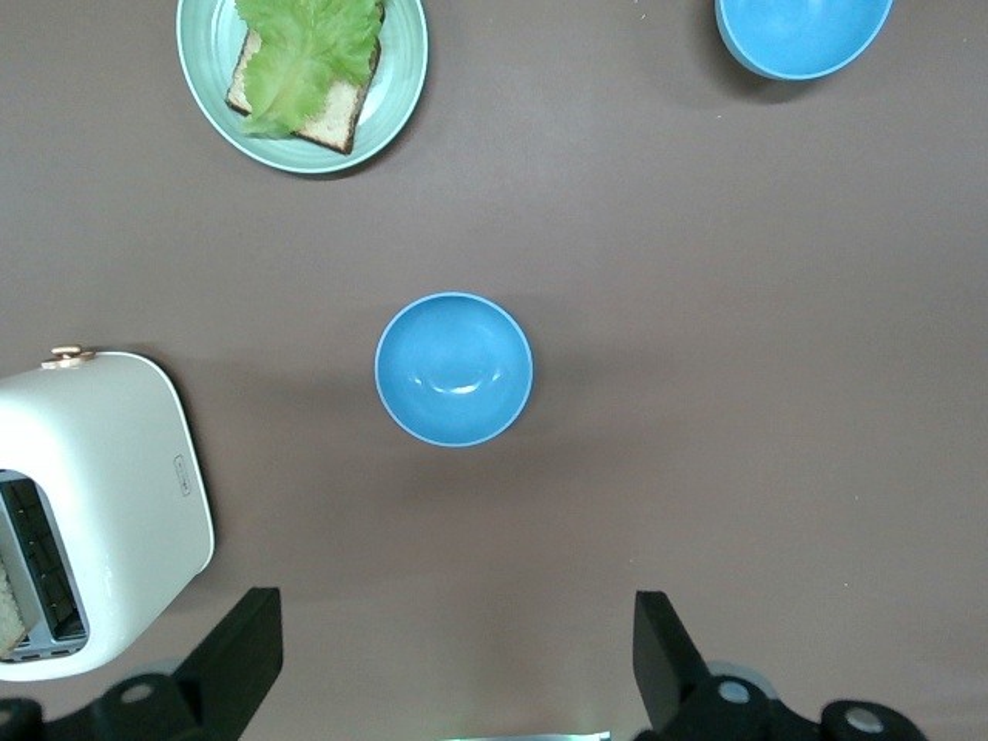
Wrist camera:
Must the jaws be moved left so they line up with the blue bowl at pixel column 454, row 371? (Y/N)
Y
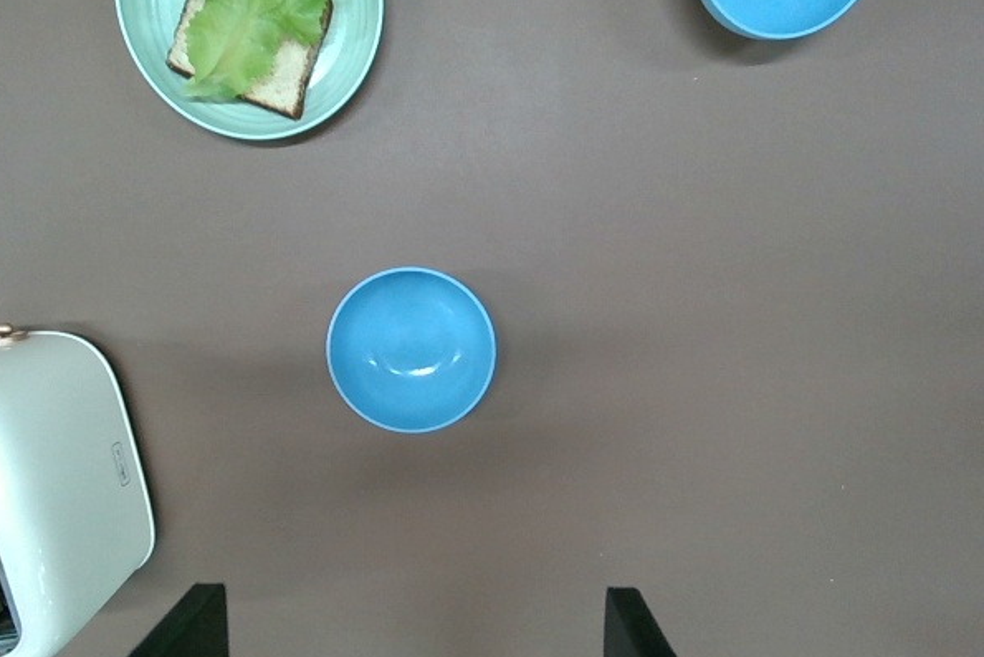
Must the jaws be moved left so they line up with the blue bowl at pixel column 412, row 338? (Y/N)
Y
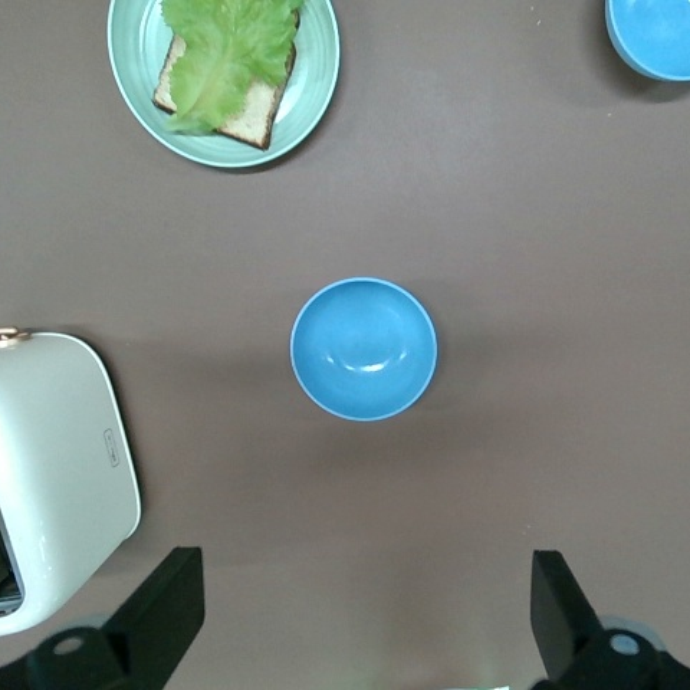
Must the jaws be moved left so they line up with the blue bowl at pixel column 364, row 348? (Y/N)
Y
